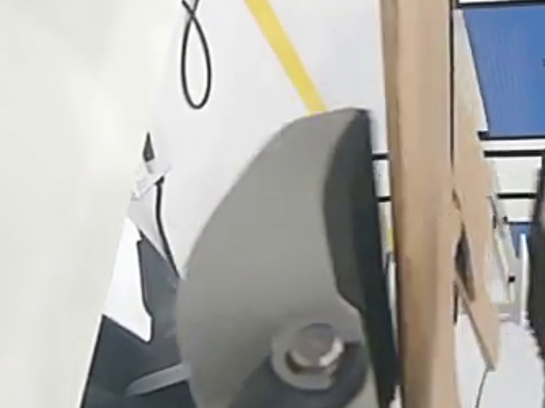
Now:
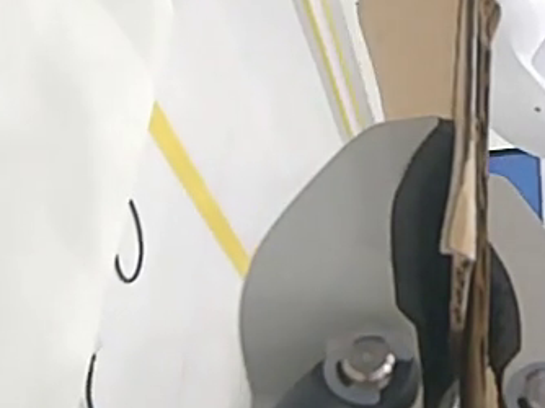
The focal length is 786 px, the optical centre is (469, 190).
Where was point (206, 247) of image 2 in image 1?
[275, 80]
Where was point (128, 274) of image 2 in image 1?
[196, 99]
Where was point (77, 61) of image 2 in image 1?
out of view
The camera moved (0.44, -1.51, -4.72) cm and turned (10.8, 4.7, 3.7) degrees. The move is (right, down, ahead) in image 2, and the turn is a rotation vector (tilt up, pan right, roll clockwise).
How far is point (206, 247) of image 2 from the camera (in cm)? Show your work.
Same point in image 1: (275, 80)
Lens distortion: small
Corrected for the turn = (275, 80) rotated by (-10.8, -4.7, -3.7) degrees = (204, 243)
Parallax in y = 243 - 247 = -4 px, too small to triangulate
Depth ≈ 223.5 cm
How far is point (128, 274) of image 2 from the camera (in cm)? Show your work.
Same point in image 1: (196, 99)
Lens distortion: small
Corrected for the turn = (196, 99) rotated by (-10.8, -4.7, -3.7) degrees = (121, 268)
Parallax in x = 121 - 128 = -7 px, too small to triangulate
Depth ≈ 176.4 cm
